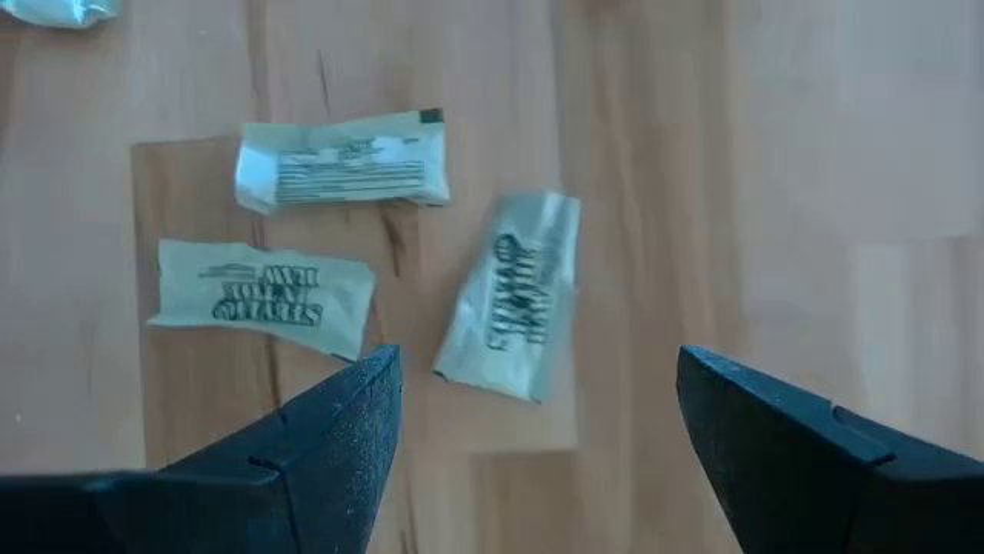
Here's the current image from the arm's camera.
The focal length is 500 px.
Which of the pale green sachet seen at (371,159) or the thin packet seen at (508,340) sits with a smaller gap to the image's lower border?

the thin packet

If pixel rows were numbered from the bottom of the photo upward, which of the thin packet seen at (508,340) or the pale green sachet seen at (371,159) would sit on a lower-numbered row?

the thin packet

